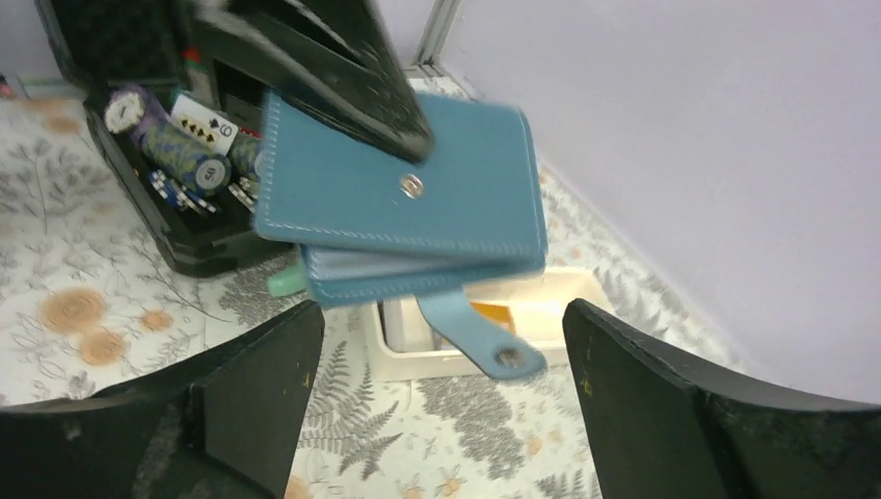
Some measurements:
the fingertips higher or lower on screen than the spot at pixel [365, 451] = higher
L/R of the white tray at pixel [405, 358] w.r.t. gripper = left
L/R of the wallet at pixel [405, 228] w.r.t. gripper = left
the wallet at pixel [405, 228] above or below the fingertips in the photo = above
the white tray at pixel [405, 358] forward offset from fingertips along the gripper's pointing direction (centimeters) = 8.5
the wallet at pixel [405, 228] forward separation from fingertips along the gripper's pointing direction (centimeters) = 2.4
